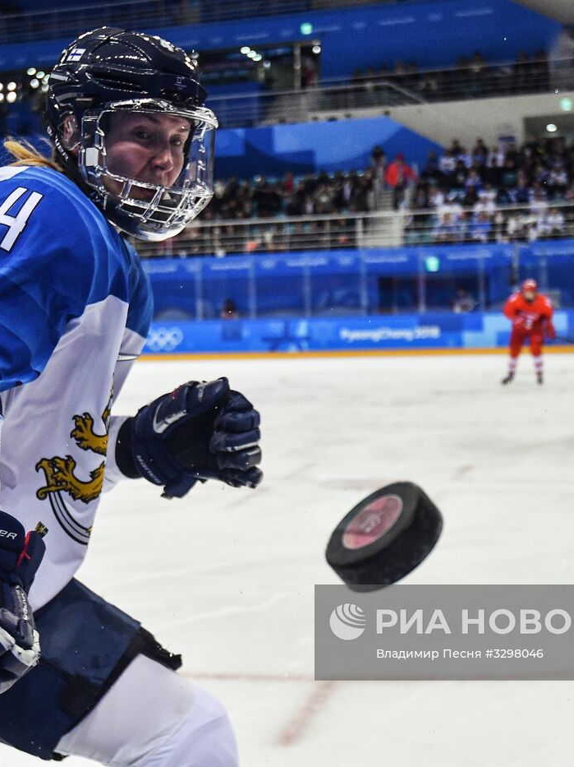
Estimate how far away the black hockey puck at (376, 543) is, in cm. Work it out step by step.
Opposite edges: (338, 576), (430, 499)
Actual size ≈ 18.6 cm
Size in the image = √((430 - 338)² + (576 - 499)²) = 120 px
Focal length ≈ 970 px
Depth = focal length · actual size / size in the image = 970 · 18.6 / 120 = 150.3 cm
